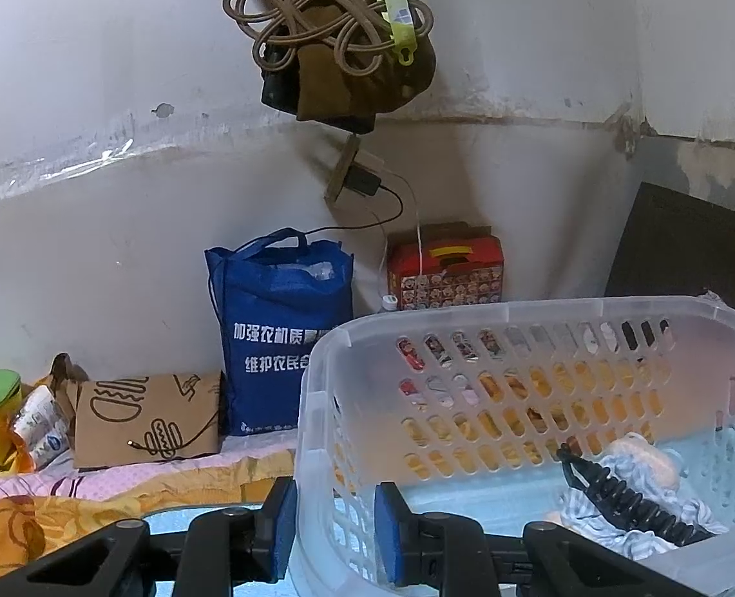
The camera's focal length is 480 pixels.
- distance from camera to the spot at (40, 146): 71.0 cm
- the spot at (361, 385)–the spot at (40, 146) distance: 82.0 cm
- depth reading for the spot at (515, 157): 104.3 cm
- depth difference (the spot at (257, 354) farther than the spot at (413, 92)): 11.0 cm
- viewer distance to the spot at (361, 385): 26.4 cm
- straight-line distance the spot at (719, 371) to the spot at (603, 196): 103.5 cm
